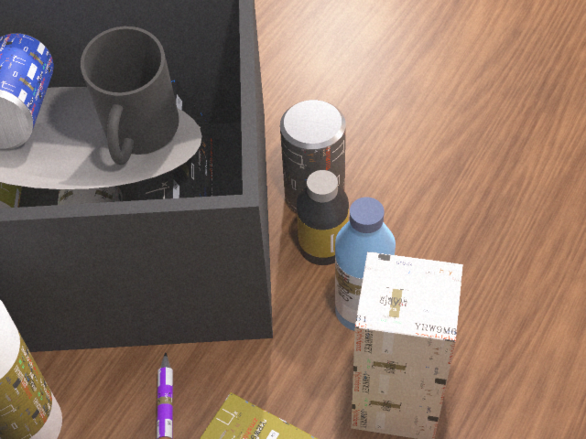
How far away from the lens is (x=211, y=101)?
1.079 m

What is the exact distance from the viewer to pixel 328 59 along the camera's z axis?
3.833ft

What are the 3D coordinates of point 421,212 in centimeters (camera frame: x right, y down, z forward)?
(13.9, -0.7, 102.7)

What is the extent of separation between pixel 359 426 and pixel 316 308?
13.7 cm

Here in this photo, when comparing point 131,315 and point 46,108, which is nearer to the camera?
point 131,315

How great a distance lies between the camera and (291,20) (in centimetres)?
121.2

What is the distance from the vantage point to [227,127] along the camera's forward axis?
1.105 metres

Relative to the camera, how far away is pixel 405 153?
107.7cm

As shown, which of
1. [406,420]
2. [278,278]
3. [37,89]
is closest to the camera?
[406,420]

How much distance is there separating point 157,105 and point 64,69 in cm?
21.1

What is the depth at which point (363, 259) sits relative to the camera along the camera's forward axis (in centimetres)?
84.4

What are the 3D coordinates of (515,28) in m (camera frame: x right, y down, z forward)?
(0.280, -0.240, 1.189)

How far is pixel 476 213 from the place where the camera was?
1024mm

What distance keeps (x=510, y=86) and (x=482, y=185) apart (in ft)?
0.514

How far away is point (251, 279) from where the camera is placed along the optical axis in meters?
0.853

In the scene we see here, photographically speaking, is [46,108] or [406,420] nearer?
[406,420]

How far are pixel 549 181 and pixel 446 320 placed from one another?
0.377 metres
